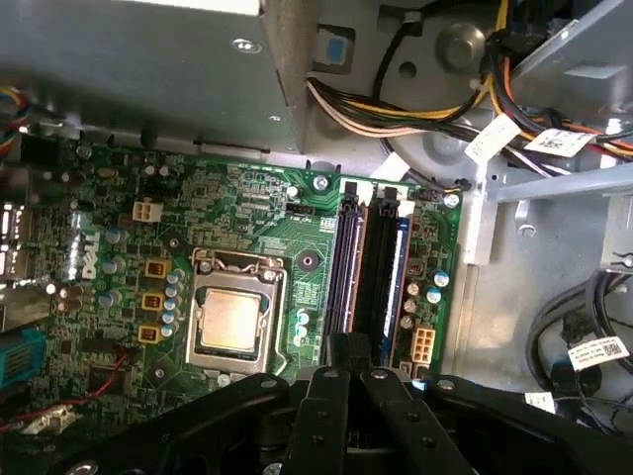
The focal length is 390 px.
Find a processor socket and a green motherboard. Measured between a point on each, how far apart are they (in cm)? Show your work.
Processor socket: at (238, 302), depth: about 21.3 cm
Green motherboard: at (190, 266), depth: about 21.6 cm
Gap in the image plane: about 3.4 cm
Depth gap = 21.6 - 21.3 = 0.3 cm
Total distance = sqrt(gap in the image plane^2 + depth gap^2) = sqrt(3.4^2 + 0.3^2) = 3.4 cm
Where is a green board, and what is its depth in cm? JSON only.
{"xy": [225, 205], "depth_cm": 21.6}
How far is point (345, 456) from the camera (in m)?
0.083
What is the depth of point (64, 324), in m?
0.221
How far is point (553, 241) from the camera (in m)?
0.233
